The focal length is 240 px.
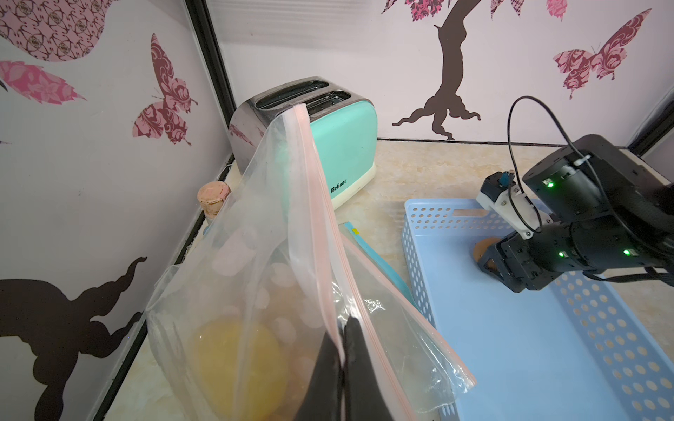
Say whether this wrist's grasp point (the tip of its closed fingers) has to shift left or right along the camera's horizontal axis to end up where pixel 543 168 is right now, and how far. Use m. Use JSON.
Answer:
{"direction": "right", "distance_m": 0.216}

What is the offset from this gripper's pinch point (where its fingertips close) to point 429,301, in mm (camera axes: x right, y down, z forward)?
(112, 66, 198)

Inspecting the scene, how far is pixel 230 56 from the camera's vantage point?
1.843 ft

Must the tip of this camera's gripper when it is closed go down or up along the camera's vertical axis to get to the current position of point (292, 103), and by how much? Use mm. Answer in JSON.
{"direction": "up", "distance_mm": 206}

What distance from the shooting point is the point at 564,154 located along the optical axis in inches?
9.20

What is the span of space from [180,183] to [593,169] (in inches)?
24.45

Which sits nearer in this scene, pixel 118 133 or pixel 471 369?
pixel 471 369

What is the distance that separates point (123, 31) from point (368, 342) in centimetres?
50.9

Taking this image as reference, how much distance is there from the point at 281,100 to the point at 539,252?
0.433 metres

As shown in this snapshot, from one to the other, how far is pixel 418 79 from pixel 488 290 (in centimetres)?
48.5

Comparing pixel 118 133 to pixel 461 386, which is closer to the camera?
pixel 461 386

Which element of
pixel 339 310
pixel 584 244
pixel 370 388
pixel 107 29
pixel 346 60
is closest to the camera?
pixel 370 388

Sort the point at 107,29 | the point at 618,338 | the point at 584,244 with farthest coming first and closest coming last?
the point at 107,29 > the point at 618,338 > the point at 584,244

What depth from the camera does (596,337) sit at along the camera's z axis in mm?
327

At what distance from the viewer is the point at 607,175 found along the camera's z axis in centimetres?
21.5

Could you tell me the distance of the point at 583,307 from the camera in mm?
342

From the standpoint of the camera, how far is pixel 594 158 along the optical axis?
215 mm

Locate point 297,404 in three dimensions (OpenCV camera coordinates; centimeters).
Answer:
(-3.7, 16.6, 20.6)

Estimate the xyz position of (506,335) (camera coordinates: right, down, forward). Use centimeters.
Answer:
(24.4, 18.4, 34.6)

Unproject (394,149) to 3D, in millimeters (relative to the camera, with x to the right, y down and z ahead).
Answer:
(149, -133, 642)

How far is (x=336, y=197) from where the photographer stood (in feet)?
1.549

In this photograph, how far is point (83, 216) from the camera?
306 mm

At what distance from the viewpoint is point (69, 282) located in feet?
0.964

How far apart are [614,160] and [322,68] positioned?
0.546 meters

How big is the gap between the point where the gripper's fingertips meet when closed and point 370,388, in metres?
0.033

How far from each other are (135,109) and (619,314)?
2.429 ft

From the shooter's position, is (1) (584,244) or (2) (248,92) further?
(2) (248,92)
